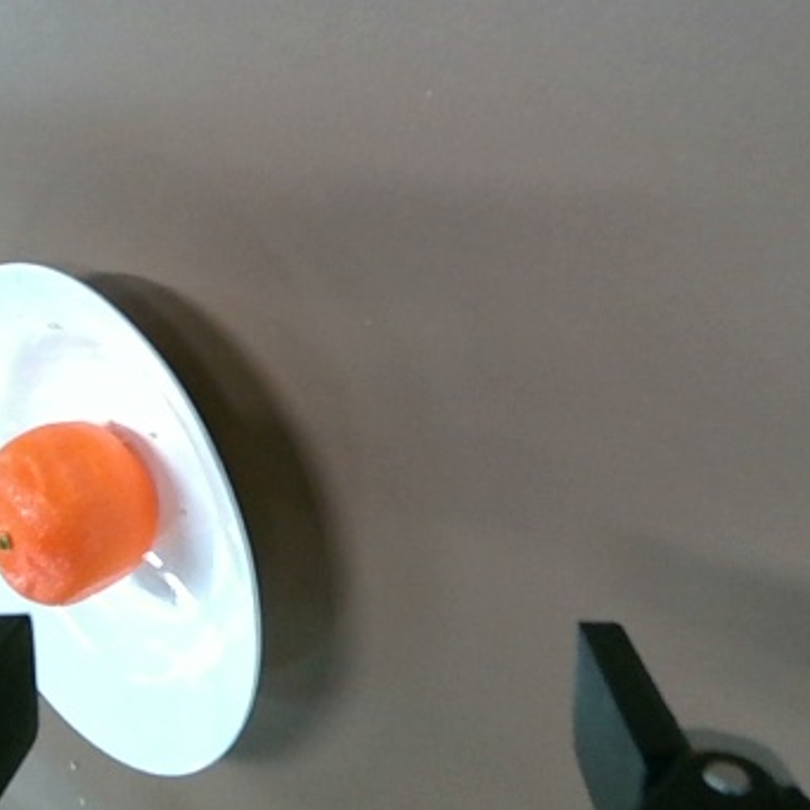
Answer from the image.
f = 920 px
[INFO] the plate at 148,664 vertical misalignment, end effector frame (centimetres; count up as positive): -12
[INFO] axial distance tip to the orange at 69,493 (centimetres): 18
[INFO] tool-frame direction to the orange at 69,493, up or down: down
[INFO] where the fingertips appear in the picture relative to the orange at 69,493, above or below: below
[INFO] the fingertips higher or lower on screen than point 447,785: higher
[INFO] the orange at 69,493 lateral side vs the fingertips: left
